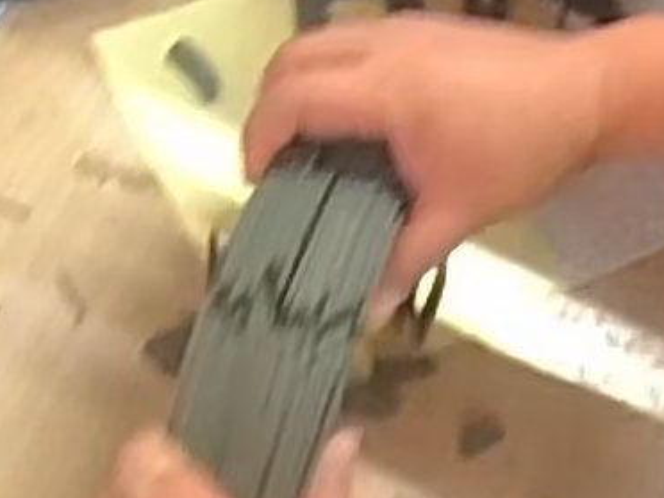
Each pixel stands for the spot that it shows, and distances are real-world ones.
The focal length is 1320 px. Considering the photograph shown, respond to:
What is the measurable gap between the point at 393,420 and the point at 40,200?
17.9cm

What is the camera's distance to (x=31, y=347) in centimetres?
54.4

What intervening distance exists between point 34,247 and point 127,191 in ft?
0.16

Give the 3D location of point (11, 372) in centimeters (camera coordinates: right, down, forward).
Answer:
(-13.3, 5.2, 53.9)

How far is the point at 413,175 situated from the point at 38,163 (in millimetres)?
197

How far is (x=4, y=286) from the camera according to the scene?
0.55 metres

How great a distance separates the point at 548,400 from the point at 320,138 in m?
0.18

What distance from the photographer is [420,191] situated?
0.47 metres

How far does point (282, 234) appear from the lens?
45.9 centimetres

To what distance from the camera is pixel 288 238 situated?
1.509 feet

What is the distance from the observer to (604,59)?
461 millimetres

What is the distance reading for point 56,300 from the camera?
553 mm

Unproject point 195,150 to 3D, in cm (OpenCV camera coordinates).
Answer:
(-6.2, -4.5, 59.6)

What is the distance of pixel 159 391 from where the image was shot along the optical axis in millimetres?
546

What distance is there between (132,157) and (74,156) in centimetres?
2.7

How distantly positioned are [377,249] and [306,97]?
0.06 meters

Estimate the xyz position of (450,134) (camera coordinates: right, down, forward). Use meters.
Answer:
(0.040, -0.039, 0.462)

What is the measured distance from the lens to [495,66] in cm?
46.6
